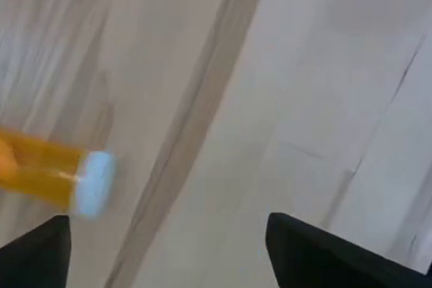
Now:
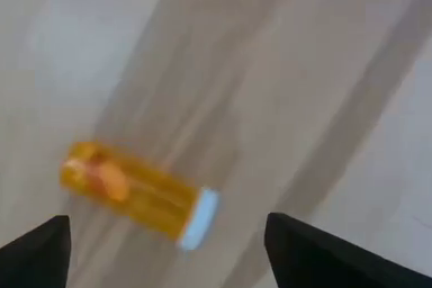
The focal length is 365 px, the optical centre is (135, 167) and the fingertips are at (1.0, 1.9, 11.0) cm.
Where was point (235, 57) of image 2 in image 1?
[93, 13]
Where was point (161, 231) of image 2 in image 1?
[53, 200]
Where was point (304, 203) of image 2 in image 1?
[188, 145]
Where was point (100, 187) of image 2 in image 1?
out of view
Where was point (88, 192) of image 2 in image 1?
out of view
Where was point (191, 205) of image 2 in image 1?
[80, 169]
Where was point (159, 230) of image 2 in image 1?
[51, 199]
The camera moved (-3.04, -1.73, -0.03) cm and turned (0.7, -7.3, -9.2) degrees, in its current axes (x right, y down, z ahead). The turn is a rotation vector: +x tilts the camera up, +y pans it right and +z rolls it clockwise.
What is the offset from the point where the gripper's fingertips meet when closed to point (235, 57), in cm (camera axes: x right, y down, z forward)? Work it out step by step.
Match in image 1: (93, 13)
Lens distortion: small
With the camera's turn undone = (93, 13) rotated by (-0.7, 7.3, 9.2) degrees = (164, 18)
Shift in x = 164 - 235 = -71 px
Pixels from centre = 164 - 135 = 29 px
Depth = (focal length * move right - pixels from centre * move ahead) / shift = (365 * (-3.04) - 29 * (-0.03)) / (-71) = (-1109.6 - (-0.87)) / (-71) = -1108.73 / (-71) = 15.6 cm
Right of the camera = (x - centre x) * depth / focal length = (235 - 135) * 15.6 / 365 = 4.3 cm
Down from the camera = (y - centre y) * depth / focal length = (57 - 167) * 15.6 / 365 = -4.7 cm
Offset = (right, down, depth) - fingertips = (4.3, -4.7, 15.6) - (1.0, 1.9, 11.0) = (3.3, -6.6, 4.6) cm
Between the fingers? no
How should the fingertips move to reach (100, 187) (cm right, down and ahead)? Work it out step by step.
Match in image 1: out of view, so can't triangulate
Estimated depth: about 15.5 cm
Right of the camera = (x - centre x) * depth / focal length = (100 - 135) * 15.5 / 365 = -1.5 cm
Down from the camera = (y - centre y) * depth / focal length = (187 - 167) * 15.5 / 365 = 0.8 cm
Offset = (right, down, depth) - fingertips = (-1.5, 0.8, 15.5) - (1.0, 1.9, 11.0) = (-2.5, -1.1, 4.5) cm
Between the fingers? no
